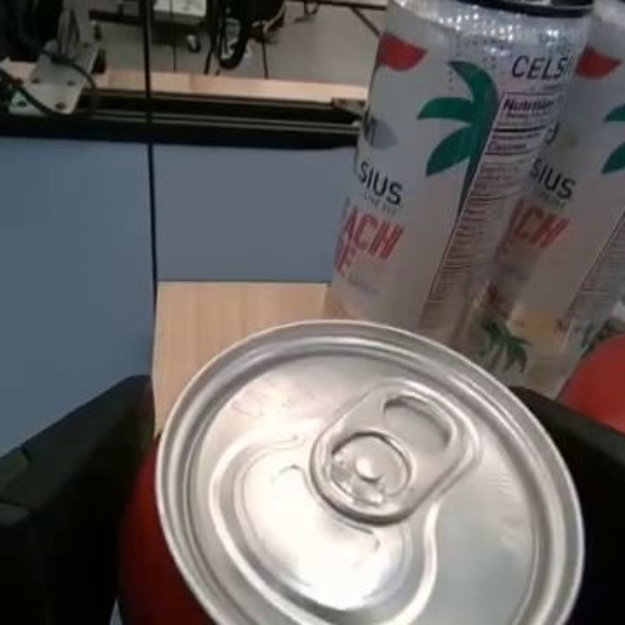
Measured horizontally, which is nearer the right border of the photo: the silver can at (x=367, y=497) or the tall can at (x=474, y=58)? the tall can
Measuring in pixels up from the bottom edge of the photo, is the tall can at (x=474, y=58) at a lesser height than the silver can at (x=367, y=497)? no
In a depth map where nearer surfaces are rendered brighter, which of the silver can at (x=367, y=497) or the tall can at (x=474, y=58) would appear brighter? the silver can
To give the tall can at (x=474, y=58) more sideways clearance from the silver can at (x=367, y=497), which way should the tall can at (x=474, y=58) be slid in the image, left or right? right
